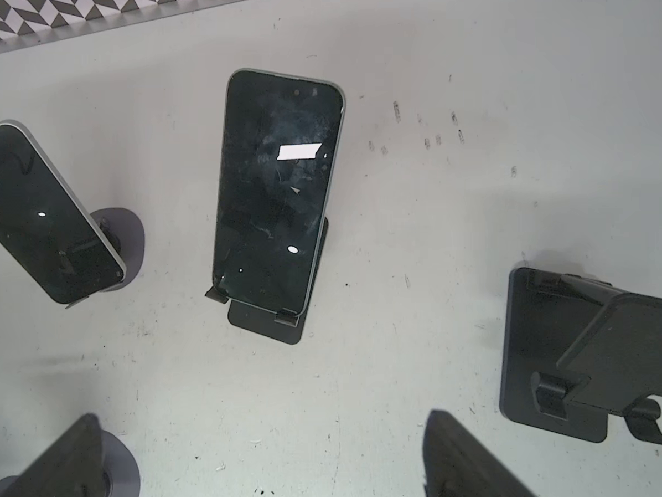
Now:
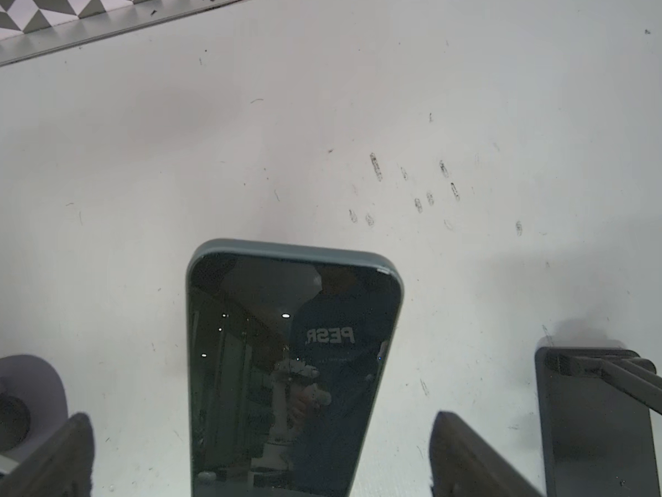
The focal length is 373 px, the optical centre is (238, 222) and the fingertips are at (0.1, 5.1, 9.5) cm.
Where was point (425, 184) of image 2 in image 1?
[436, 128]
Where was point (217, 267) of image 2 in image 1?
[240, 88]
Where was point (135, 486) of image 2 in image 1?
[179, 307]
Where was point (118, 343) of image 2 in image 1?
[184, 211]
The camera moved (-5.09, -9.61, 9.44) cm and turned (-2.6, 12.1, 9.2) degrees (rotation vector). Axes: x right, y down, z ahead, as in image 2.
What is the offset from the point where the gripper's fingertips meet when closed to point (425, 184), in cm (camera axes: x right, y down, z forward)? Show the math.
In image 1: (436, 128)
Lens distortion: small
Without the rotation = (436, 128) rotated by (2.6, -12.1, -9.2) degrees = (329, 95)
Shift in x = 329 − 425 = -96 px
Pixels from centre = 329 − 238 = 91 px
Depth = (focal length × move right − pixels from centre × move ahead) ÷ shift = (373 × (-5.09) − 91 × 9.44) ÷ (-96) = (-1898.57 − 859.04) ÷ (-96) = -2757.61 ÷ (-96) = 28.7 cm
Right of the camera = (x − centre x) × depth ÷ focal length = (425 − 238) × 28.7 ÷ 373 = 14.4 cm
Down from the camera = (y − centre y) × depth ÷ focal length = (184 − 222) × 28.7 ÷ 373 = -2.9 cm
From the fingertips = (right, down, depth) − fingertips = (14.4, -2.9, 28.7) − (0.1, 5.1, 9.5) = (14.3, -8.0, 19.2) cm
Between the fingers? no
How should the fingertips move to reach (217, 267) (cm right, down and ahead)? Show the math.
In image 1: (240, 88)
Lens distortion: small, but non-square pixels can throw off triangulation
Depth by eye ≈ 12.5 cm
Right of the camera = (x − centre x) × depth ÷ focal length = (217 − 238) × 12.5 ÷ 373 = -0.7 cm
Down from the camera = (y − centre y) × depth ÷ focal length = (267 − 222) × 12.5 ÷ 373 = 1.5 cm
From the fingertips = (right, down, depth) − fingertips = (-0.7, 1.5, 12.5) − (0.1, 5.1, 9.5) = (-0.8, -3.6, 3.0) cm
Between the fingers? no
